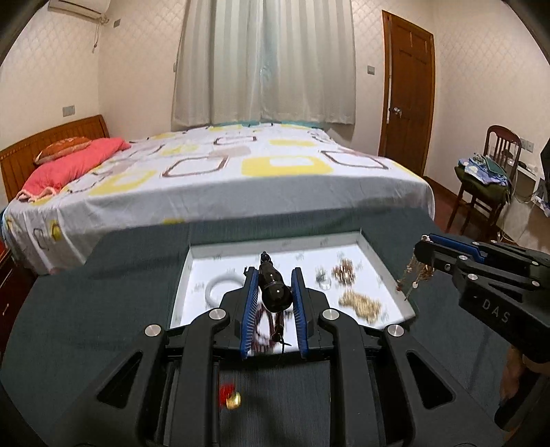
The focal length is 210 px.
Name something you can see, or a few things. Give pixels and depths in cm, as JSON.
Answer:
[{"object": "dark bead pendant", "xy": [273, 292], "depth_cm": 11.0}]

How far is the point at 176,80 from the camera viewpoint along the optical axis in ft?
4.547

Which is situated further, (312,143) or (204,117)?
(204,117)

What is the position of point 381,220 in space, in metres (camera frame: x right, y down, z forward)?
(0.277, -0.005, 0.507)

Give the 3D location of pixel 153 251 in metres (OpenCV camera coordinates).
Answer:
(-0.260, 0.063, 0.397)

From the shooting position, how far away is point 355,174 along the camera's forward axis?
0.560 metres

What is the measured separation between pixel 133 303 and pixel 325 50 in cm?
210.0

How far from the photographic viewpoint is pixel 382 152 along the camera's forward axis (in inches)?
78.57

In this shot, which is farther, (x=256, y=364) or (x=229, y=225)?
(x=229, y=225)

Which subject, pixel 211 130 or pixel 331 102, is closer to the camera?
pixel 211 130

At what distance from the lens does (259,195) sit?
53.2 centimetres

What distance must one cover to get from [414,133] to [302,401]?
2666mm

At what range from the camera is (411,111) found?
1.764 meters

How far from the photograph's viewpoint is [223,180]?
524mm

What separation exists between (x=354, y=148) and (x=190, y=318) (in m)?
2.148

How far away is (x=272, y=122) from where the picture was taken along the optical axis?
170.8cm

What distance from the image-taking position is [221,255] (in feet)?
1.221

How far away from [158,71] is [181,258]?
1.945 m
